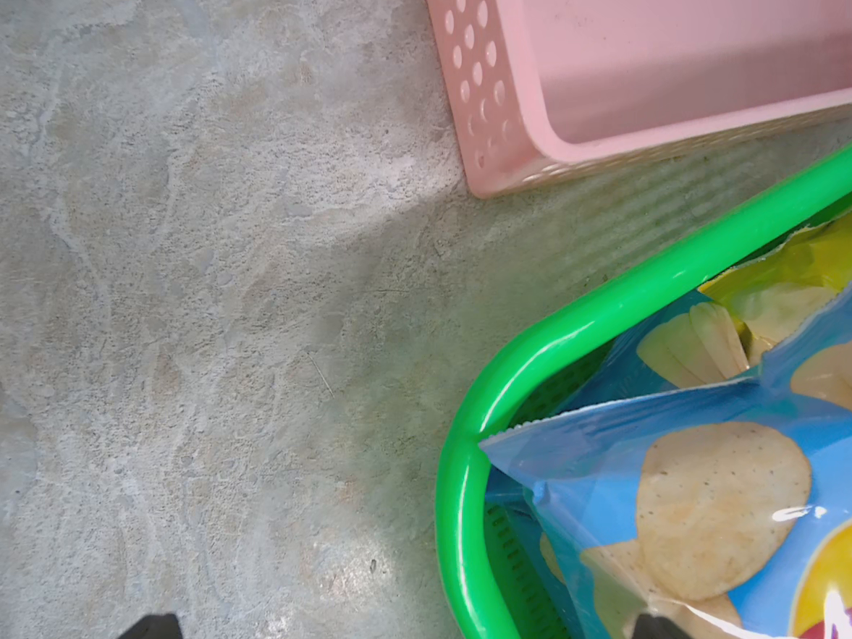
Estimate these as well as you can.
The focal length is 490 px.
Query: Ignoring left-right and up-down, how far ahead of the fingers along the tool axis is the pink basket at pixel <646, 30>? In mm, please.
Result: 261 millimetres.
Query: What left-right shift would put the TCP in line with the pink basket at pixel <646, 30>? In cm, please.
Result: 13.4 centimetres right, approximately.
